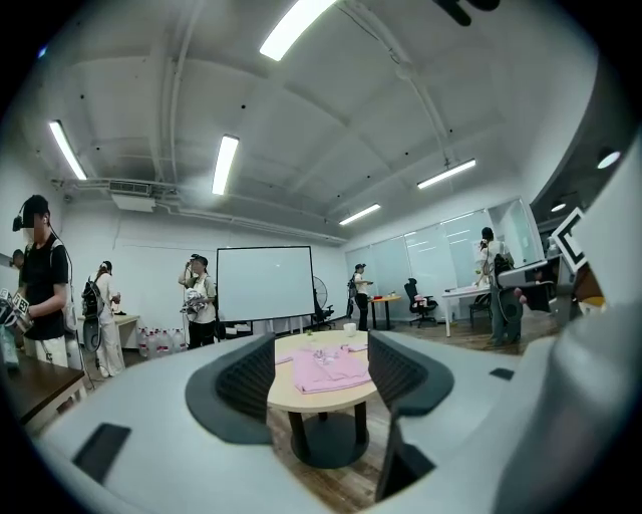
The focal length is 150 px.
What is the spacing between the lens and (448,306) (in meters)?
2.800

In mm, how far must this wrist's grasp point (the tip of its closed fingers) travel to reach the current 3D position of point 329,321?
4873

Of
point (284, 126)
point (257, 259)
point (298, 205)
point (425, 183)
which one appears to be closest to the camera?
point (257, 259)

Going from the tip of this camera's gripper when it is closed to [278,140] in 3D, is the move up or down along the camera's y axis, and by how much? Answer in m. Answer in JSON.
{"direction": "up", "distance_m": 2.213}

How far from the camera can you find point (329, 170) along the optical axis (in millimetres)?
3210

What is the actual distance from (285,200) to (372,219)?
9.161ft

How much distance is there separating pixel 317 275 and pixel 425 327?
10.716ft

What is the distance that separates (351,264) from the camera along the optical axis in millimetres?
5242

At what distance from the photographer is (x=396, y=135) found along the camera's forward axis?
2257mm

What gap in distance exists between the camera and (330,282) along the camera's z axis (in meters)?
4.980

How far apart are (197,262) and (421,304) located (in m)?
4.287

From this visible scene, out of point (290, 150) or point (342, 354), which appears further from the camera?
point (290, 150)

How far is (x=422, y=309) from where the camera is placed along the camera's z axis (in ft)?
9.743

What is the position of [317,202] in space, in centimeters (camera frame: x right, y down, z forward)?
(-11.0, -177.9, 450.5)

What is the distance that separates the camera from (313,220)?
16.107 feet

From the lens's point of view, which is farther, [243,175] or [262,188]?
[262,188]

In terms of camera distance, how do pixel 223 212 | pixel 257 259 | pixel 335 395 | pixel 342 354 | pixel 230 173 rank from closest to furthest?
1. pixel 335 395
2. pixel 342 354
3. pixel 257 259
4. pixel 230 173
5. pixel 223 212

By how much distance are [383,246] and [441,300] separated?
2.187m

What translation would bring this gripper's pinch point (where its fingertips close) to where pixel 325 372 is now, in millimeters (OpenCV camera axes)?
(12, 463, 484)

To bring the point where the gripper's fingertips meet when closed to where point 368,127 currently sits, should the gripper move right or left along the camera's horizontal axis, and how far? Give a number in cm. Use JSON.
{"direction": "right", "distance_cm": 85.5}

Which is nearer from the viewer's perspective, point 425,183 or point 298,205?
point 425,183

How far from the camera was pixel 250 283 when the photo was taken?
5.604 feet

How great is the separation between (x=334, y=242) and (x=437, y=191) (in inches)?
142.02

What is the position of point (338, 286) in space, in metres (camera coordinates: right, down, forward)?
(0.606, 0.937, 5.167)

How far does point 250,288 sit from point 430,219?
13.945 feet

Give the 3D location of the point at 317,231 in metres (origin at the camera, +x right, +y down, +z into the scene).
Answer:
(-0.118, -0.936, 4.939)

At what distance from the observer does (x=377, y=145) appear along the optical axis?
8.286 ft
